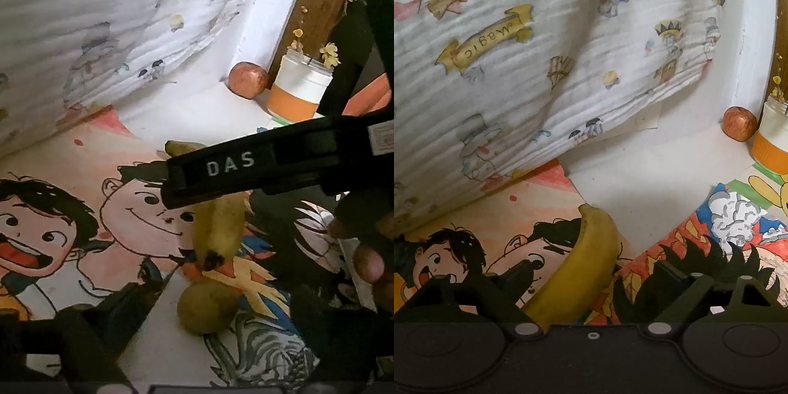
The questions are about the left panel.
Q1. Estimate depth: the spot at pixel x=382, y=87. [cm] Roughly is fine. Say it as you would aloud.
A1. seventy centimetres

Q2. Find which of the spot at pixel x=263, y=87 and the small round greenish fruit near x=205, y=306 lies farther from the camera.
A2. the spot at pixel x=263, y=87

Q3. Guess how far the spot at pixel x=264, y=287 is from the lens. [cm] Roughly is fine. Say it as you would aloud.
A3. twenty centimetres

